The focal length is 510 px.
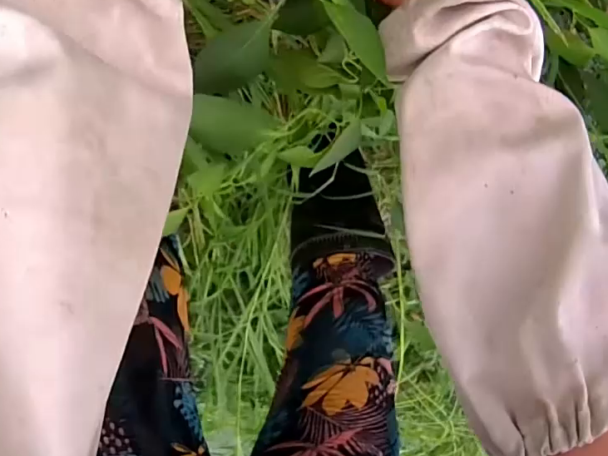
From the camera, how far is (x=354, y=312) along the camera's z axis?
603 mm

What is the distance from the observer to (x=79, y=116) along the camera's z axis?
0.582ft

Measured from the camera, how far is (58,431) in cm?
14.8

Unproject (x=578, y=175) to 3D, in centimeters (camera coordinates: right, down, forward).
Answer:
(13.9, -2.4, 22.8)

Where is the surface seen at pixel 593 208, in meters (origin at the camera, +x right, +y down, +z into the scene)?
(0.145, -0.008, 0.224)

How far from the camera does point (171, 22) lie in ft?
0.798

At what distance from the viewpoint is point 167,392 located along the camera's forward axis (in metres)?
0.472

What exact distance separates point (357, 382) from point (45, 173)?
1.530ft

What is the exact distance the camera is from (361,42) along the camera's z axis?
0.260m

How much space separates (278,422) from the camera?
0.560 m

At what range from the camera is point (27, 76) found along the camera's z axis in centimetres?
17.7

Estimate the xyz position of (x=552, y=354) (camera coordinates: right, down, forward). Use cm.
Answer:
(11.8, 5.8, 21.4)

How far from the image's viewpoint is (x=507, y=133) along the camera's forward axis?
25.4 cm
